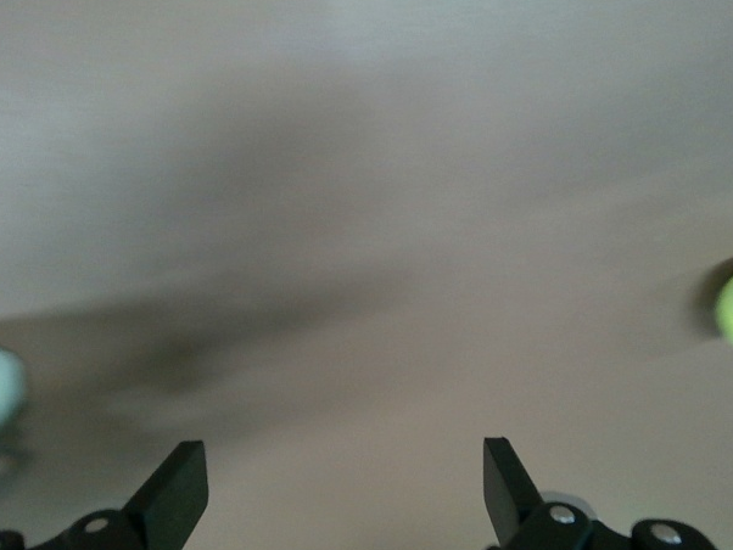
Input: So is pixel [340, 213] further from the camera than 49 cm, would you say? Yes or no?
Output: No
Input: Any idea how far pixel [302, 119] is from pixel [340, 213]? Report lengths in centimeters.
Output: About 5.9 cm
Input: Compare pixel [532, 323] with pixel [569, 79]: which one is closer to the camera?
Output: Pixel [569, 79]
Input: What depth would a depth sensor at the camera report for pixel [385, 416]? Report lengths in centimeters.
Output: About 36.6 cm
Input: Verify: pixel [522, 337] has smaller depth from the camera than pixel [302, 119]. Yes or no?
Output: No
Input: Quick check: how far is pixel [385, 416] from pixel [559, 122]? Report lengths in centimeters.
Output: About 24.2 cm
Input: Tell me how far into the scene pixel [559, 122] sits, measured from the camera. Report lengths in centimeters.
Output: About 27.0 cm
